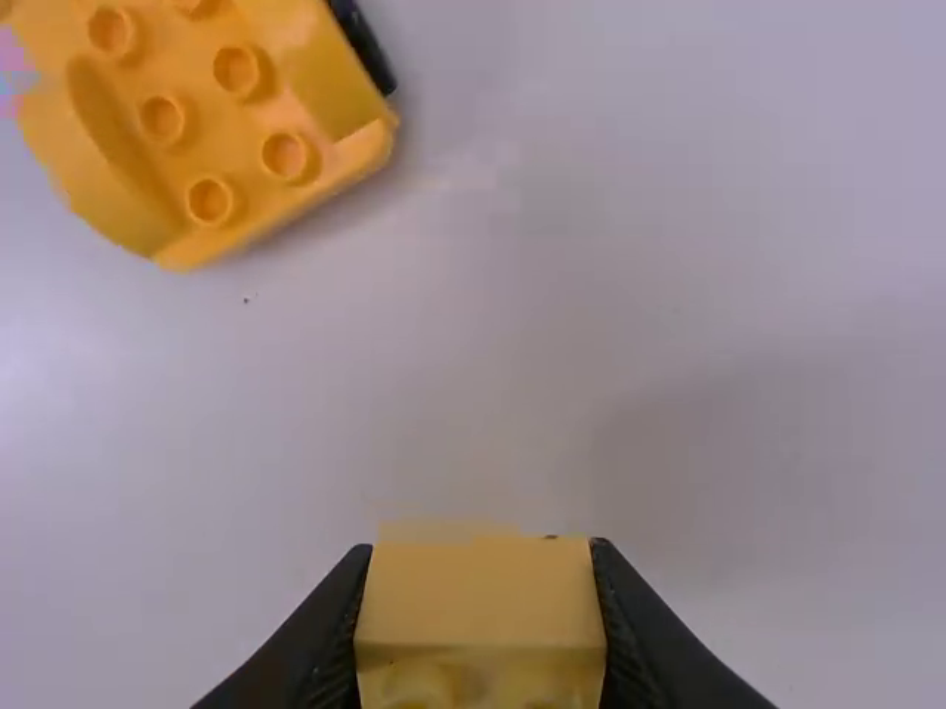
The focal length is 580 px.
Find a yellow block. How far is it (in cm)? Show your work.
Pixel: (478, 624)
Edges: (358, 623), (600, 623)
Size in pixels = 600 - 358 = 242 px
Physical size ≈ 3.2 cm
Depth = focal length * physical size / size in pixels = 580 * 3.2 / 242 = 7.7 cm
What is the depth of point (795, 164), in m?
0.112
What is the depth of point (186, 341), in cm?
12.9
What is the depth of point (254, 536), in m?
0.138
